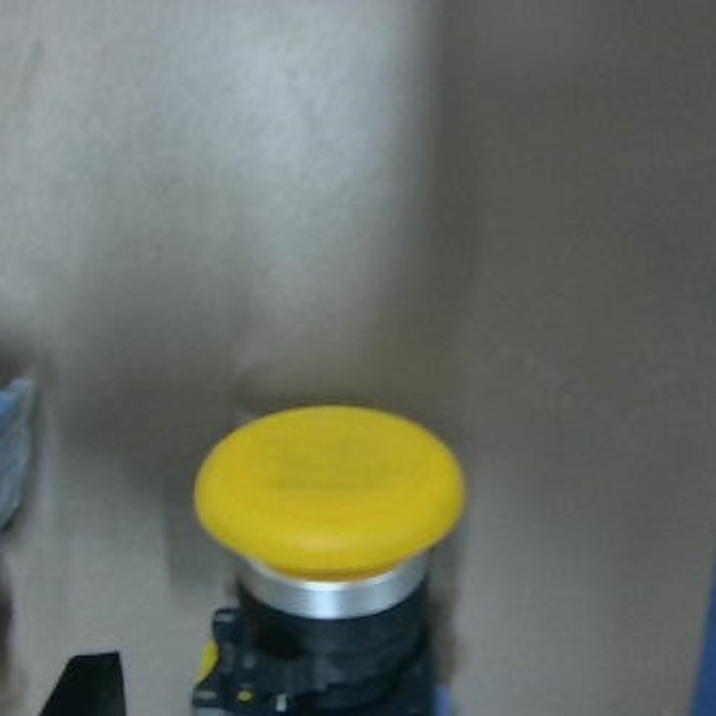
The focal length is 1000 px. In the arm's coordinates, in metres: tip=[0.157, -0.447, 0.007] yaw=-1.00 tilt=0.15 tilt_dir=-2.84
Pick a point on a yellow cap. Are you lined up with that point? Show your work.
Yellow cap: pixel (319, 492)
Going straight down, the gripper lands at: (423, 670)
Offset right in the picture: about -0.016 m
Offset up in the picture: about 0.035 m
Picture right, in the arm's axes = (cos(yaw), sin(yaw)) = (cos(-1.00), sin(-1.00)) = (0.540, -0.841)
Picture up, in the arm's axes = (-sin(yaw), cos(yaw)) = (0.841, 0.540)
Move = offset right * picture right + offset up * picture up = -0.016 * (0.540, -0.841) + 0.035 * (0.841, 0.540) = (0.021, 0.032) m
Goal = tip + move = (0.157, -0.447) + (0.021, 0.032) = (0.178, -0.415) m
Distance to move = sqrt(0.021^2 + 0.032^2) = 0.038 m
Lined up (within 0.02 m)? 0.038 >= 0.02, so no
